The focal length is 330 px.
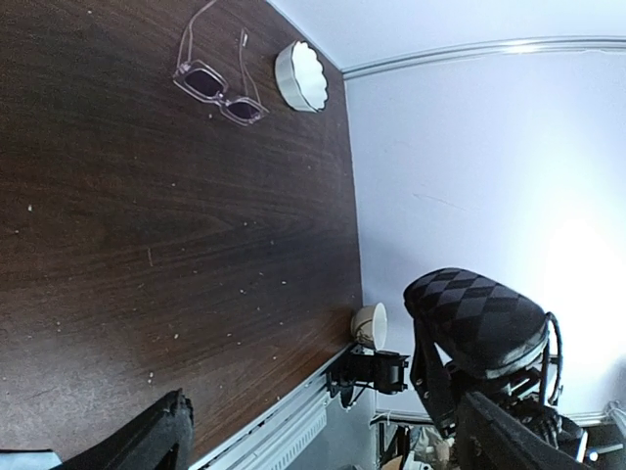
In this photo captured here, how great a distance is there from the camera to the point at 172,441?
0.080 meters

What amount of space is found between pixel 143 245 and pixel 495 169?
2.589ft

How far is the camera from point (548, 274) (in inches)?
27.41

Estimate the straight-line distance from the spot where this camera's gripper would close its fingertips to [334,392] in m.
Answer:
0.602

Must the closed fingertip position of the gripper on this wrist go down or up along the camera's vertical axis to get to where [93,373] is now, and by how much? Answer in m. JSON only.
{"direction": "down", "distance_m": 0.058}

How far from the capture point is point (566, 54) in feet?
2.048

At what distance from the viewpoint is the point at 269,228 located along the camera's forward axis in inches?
19.34

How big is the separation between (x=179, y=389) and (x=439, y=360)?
0.265m

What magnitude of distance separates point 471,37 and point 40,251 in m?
0.962

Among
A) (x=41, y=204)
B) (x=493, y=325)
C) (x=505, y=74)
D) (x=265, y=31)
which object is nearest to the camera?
(x=493, y=325)

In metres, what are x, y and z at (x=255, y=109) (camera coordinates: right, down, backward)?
(-0.089, -0.182, -0.411)

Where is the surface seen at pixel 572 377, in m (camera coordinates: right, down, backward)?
(0.674, 0.356, -0.660)

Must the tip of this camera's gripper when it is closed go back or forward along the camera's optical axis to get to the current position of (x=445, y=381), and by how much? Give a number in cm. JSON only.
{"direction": "forward", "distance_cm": 12.8}

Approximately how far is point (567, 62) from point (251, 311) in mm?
980

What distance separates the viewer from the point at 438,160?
0.809 metres

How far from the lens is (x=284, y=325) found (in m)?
0.509

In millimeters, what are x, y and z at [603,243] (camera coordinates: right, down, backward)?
(712, -4, -626)

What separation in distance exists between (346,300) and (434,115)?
1.765 feet

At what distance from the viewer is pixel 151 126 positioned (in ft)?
0.979

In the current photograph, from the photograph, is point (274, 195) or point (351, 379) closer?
point (274, 195)

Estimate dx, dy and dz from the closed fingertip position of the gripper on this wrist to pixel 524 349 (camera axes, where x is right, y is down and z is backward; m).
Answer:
(0.110, 0.004, -0.058)

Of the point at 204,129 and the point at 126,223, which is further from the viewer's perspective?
the point at 204,129

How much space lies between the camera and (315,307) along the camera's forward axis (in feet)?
1.997

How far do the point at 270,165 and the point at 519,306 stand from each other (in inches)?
16.40

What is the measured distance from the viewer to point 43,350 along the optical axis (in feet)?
0.610

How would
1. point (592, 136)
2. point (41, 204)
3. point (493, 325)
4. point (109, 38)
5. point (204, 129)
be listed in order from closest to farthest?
point (493, 325) → point (41, 204) → point (109, 38) → point (204, 129) → point (592, 136)

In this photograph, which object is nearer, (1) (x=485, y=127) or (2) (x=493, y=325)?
(2) (x=493, y=325)
